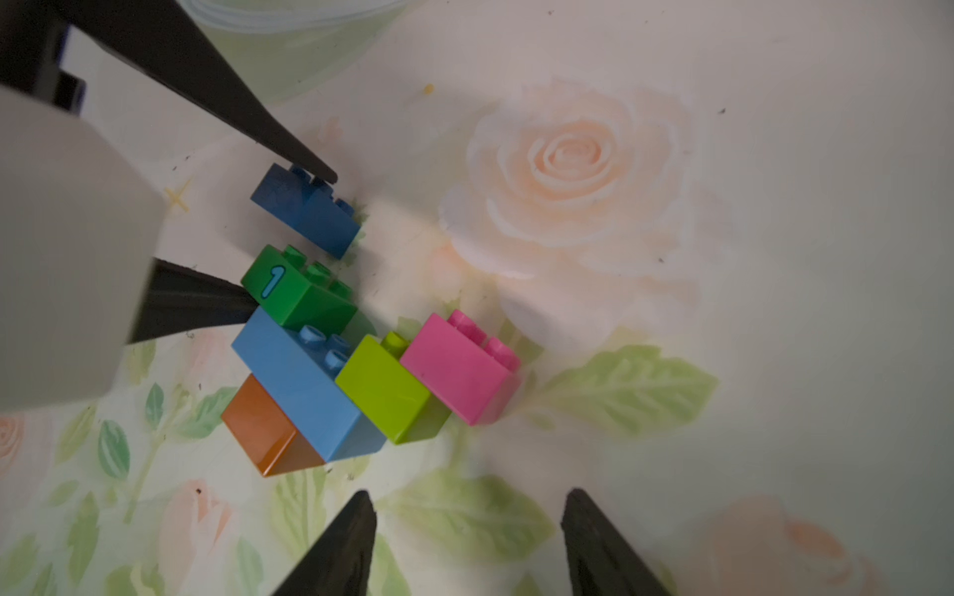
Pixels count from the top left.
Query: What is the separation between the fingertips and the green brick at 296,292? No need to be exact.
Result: 10 centimetres
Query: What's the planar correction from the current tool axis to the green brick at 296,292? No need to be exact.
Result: left by 7 centimetres, then up by 4 centimetres
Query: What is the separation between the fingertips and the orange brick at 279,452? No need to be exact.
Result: 7 centimetres
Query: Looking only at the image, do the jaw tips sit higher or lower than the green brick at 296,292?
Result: lower
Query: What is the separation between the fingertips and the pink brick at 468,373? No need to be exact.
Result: 3 centimetres
